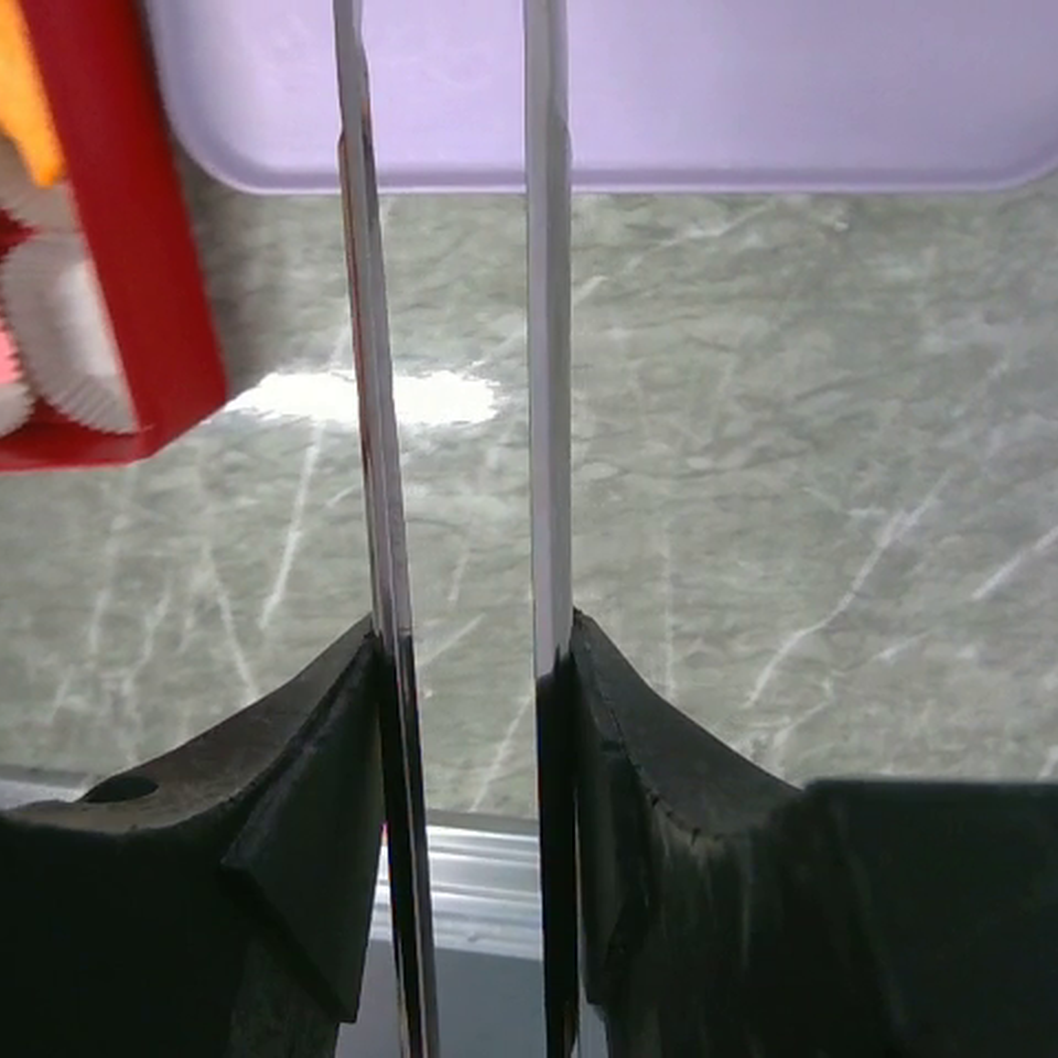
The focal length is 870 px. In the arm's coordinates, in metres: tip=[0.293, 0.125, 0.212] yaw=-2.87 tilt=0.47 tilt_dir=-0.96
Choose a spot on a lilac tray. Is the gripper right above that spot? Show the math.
Lilac tray: at (697, 93)
Going straight down, the gripper lands at: (591, 355)
Offset right in the image ≈ 0.032 m
Offset up in the image ≈ 0.090 m
Image right, in the arm's axes = (cos(yaw), sin(yaw)) = (cos(-2.87), sin(-2.87)) = (-0.963, -0.268)
Image up, in the arm's axes = (-sin(yaw), cos(yaw)) = (0.268, -0.963)
Move = offset right * image right + offset up * image up = 0.032 * (-0.963, -0.268) + 0.090 * (0.268, -0.963) = (-0.007, -0.095) m
Goal = tip + move = (0.293, 0.125) + (-0.007, -0.095) = (0.286, 0.030) m
Distance to move = sqrt((-0.007)^2 + (-0.095)^2) = 0.095 m
Lined up (within 0.02 m)? 0.095 >= 0.02, so no
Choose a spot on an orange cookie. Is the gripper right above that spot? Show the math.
Orange cookie: at (5, 67)
Going straight down, the gripper lands at: (591, 355)
Offset right in the image ≈ -0.206 m
Offset up in the image ≈ 0.100 m
Image right, in the arm's axes = (cos(yaw), sin(yaw)) = (cos(-2.87), sin(-2.87)) = (-0.963, -0.268)
Image up, in the arm's axes = (-sin(yaw), cos(yaw)) = (0.268, -0.963)
Move = offset right * image right + offset up * image up = -0.206 * (-0.963, -0.268) + 0.100 * (0.268, -0.963) = (0.225, -0.041) m
Goal = tip + move = (0.293, 0.125) + (0.225, -0.041) = (0.518, 0.084) m
Distance to move = sqrt(0.225^2 + (-0.041)^2) = 0.229 m
Lined up (within 0.02 m)? 0.229 >= 0.02, so no
